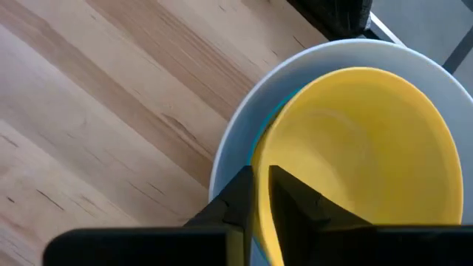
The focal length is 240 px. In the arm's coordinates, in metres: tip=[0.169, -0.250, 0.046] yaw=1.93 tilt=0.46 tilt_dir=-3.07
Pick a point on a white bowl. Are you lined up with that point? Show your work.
White bowl: at (244, 133)
Spot straight below the gripper: (244, 167)
Gap right in the image: about -0.007 m
Gap up in the image: about 0.020 m
Image right, in the arm's axes = (cos(yaw), sin(yaw)) = (cos(1.93), sin(1.93)) = (-0.352, 0.936)
Image up, in the arm's axes = (-sin(yaw), cos(yaw)) = (-0.936, -0.352)
Move = gap right * image right + gap up * image up = -0.007 * (-0.352, 0.936) + 0.020 * (-0.936, -0.352) = (-0.016, -0.014) m
Goal = tip + move = (0.169, -0.250) + (-0.016, -0.014) = (0.153, -0.264) m
Length of the move = sqrt((-0.016)^2 + (-0.014)^2) = 0.021 m
Lined up (within 0.02 m)? 0.021 >= 0.02, so no
